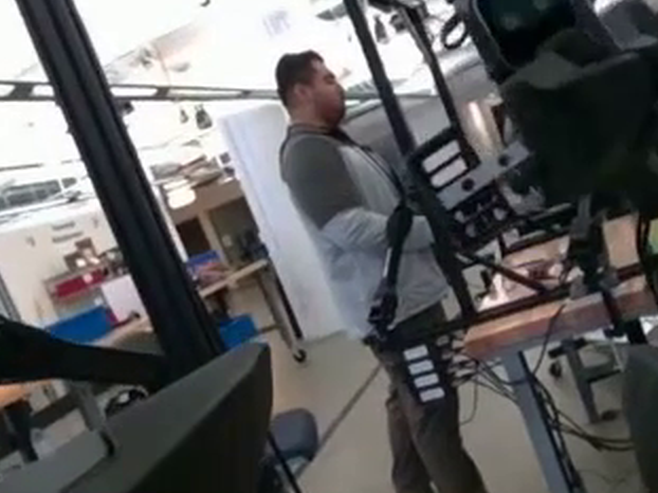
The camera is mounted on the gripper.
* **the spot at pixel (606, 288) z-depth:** 65.6 inches
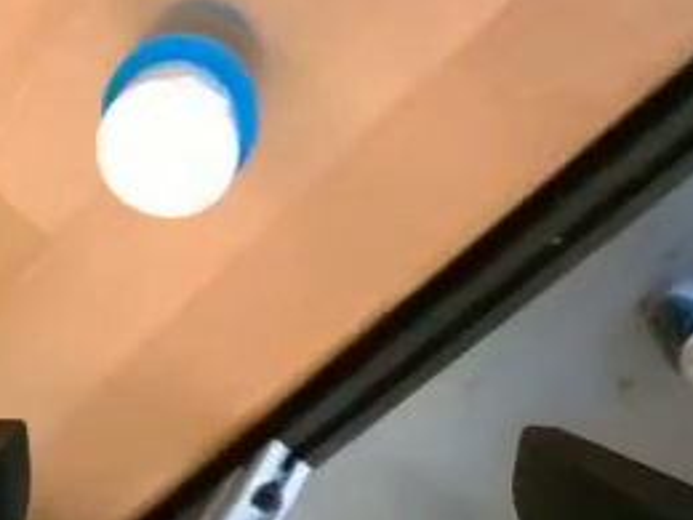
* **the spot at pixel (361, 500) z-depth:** 47.4 inches
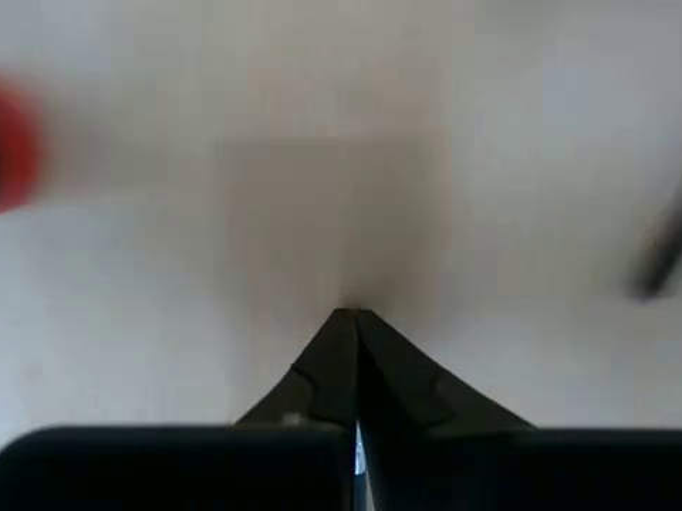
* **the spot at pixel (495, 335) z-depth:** 4.3 inches
